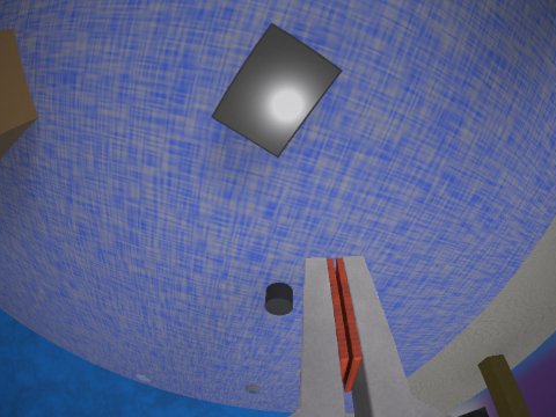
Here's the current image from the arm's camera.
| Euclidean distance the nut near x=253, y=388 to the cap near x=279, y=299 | 188 millimeters |
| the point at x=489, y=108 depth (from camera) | 105 millimeters |
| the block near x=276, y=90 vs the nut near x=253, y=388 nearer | the block |
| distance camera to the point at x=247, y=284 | 174 millimeters |
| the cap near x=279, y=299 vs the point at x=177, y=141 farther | the cap near x=279, y=299 |
